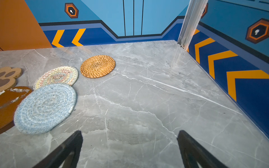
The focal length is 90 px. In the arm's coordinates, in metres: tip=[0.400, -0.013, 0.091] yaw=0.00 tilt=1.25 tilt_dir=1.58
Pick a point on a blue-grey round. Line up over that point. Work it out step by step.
Blue-grey round: at (43, 107)
Going straight down, the gripper lands at: (131, 152)
Offset right in the image ~ -0.183 m
Offset up in the image ~ 0.073 m
Image right, in the arm's axes = (cos(yaw), sin(yaw)) = (cos(0.00), sin(0.00)) = (1.000, 0.000)
Image up, in the arm's axes = (-sin(yaw), cos(yaw)) = (0.000, 1.000)
Move = offset right * image right + offset up * image up = -0.183 * (1.000, 0.000) + 0.073 * (0.000, 1.000) = (-0.183, 0.073) m
Target = tip + move = (0.400, -0.013) + (-0.183, 0.073) = (0.217, 0.060) m
Length of the move = sqrt((-0.183)**2 + 0.073**2) = 0.197 m
Lined up already (within 0.02 m)? 0.197 >= 0.02, so no
